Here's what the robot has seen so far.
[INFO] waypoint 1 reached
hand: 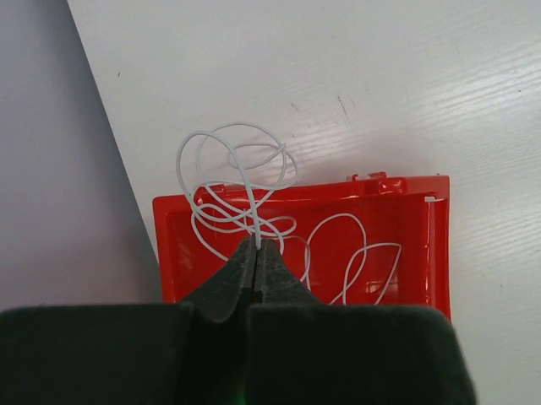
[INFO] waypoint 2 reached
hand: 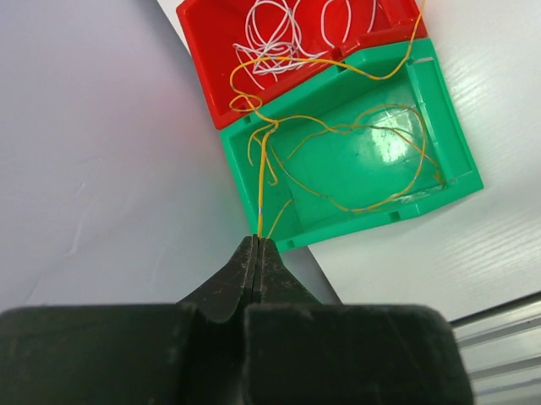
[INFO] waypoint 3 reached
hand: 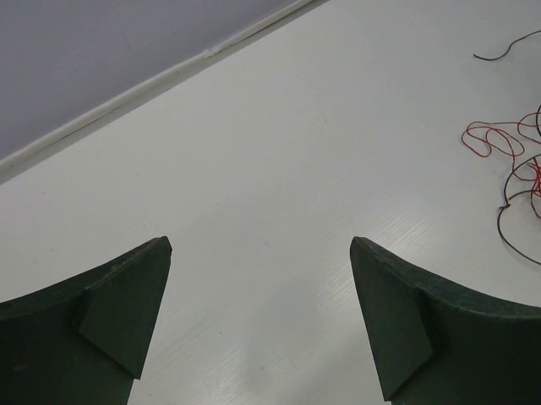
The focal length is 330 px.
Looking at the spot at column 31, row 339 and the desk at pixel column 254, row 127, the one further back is the desk at pixel column 254, row 127.
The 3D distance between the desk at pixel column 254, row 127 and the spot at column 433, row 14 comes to 35.9 cm.
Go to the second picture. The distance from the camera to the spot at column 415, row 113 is 27.0 cm.
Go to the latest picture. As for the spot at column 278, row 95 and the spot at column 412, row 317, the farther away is the spot at column 278, row 95.
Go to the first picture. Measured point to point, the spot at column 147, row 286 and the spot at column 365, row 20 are 27.2 cm apart.
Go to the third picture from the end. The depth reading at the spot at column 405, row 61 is 23.1 cm.
